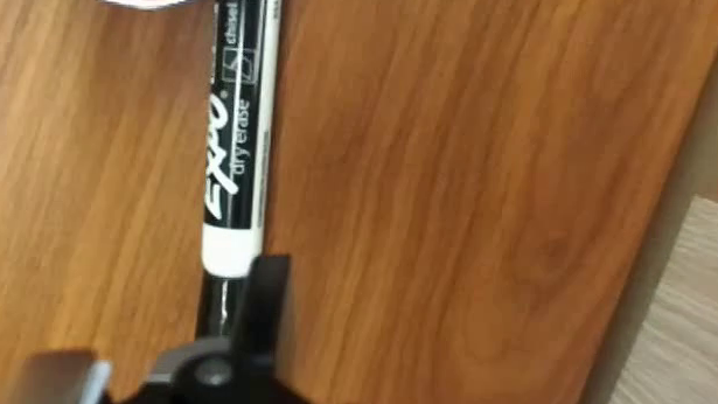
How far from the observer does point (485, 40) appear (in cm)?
24.5

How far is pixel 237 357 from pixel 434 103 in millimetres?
143

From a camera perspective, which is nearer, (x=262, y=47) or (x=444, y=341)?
(x=262, y=47)

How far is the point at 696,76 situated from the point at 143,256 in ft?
0.568

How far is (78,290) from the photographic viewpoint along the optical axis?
0.244m

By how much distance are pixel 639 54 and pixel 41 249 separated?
182mm

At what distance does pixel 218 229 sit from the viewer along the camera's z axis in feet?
0.775

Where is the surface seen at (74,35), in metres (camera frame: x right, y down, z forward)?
(-0.076, -0.044, 0.229)

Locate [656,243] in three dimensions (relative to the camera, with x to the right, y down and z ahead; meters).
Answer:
(0.095, 0.013, 0.270)

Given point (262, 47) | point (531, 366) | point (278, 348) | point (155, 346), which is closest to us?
point (278, 348)

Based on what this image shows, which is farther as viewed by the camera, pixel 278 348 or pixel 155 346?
pixel 155 346

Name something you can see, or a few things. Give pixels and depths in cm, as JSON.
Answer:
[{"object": "marker", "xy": [237, 112], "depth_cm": 23.0}]

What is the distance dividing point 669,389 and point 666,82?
0.092 metres

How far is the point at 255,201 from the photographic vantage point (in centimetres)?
23.7

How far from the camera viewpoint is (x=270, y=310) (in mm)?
133

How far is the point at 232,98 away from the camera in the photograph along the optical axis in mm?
229

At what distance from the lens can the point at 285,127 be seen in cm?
24.2

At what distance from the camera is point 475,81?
248 millimetres
